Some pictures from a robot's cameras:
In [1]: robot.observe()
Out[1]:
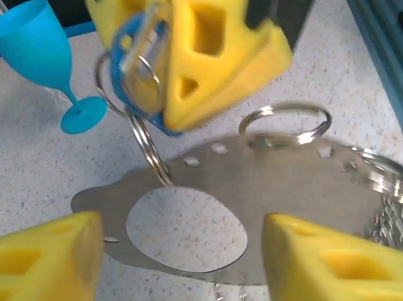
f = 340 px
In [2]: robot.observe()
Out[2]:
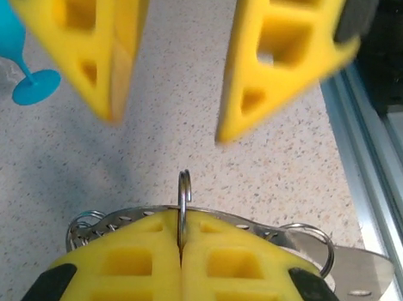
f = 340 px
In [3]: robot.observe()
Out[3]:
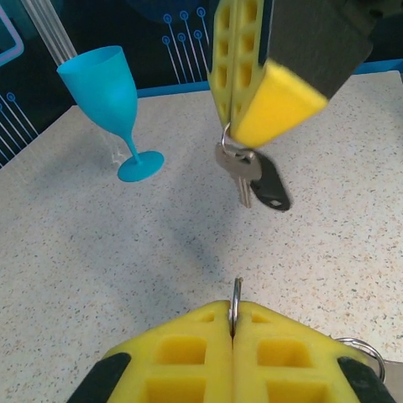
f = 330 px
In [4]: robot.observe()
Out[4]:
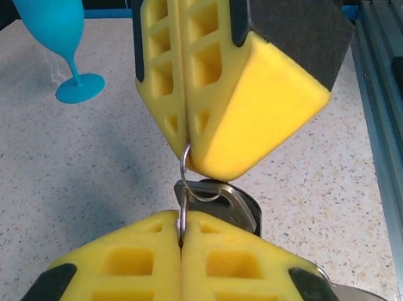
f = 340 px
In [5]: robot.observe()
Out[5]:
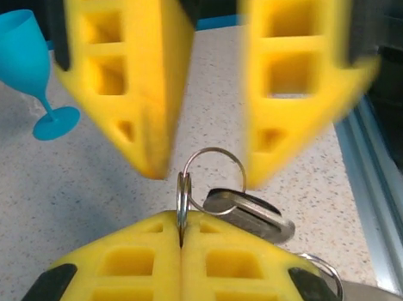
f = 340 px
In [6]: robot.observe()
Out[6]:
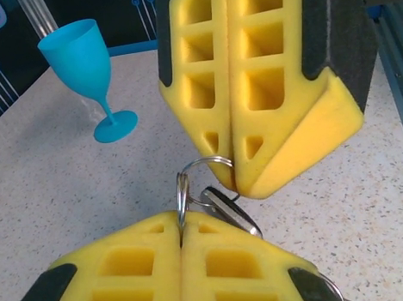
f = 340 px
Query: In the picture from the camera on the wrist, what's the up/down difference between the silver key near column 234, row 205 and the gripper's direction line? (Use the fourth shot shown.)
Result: To line the gripper up with the silver key near column 234, row 205 in its own frame, it must move 0.5 cm up.
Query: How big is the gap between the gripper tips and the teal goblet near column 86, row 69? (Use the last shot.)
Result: The teal goblet near column 86, row 69 is located 37.4 cm from the end effector's fingertips.
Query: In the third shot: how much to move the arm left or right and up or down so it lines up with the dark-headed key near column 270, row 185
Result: The alignment correction needed for the dark-headed key near column 270, row 185 in the gripper's frame is 1.7 cm to the right and 0.8 cm up.
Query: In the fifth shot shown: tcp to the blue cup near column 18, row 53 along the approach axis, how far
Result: The axial distance from the jaws to the blue cup near column 18, row 53 is 31.5 cm.
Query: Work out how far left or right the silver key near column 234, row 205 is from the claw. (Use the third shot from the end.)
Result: Measured sideways from the fingers, the position of the silver key near column 234, row 205 is 1.5 cm to the right.
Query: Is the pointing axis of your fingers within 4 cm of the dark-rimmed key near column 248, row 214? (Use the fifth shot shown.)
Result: yes
